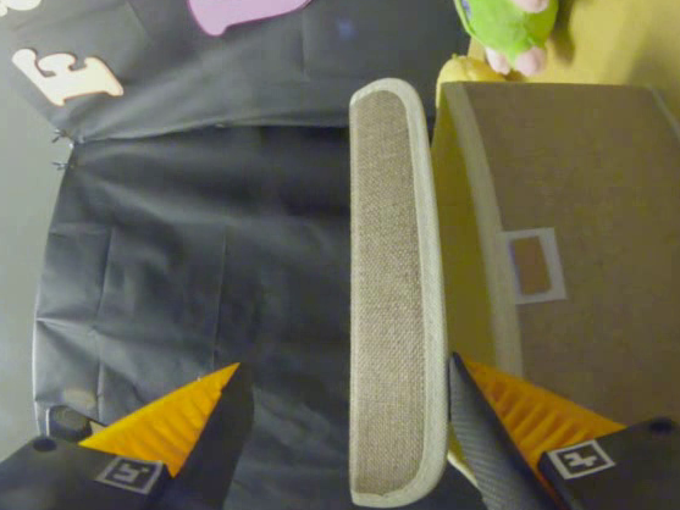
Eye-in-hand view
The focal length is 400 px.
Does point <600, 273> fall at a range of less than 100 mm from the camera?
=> no
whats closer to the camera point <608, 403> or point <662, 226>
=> point <608, 403>
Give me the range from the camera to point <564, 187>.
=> ~180 mm
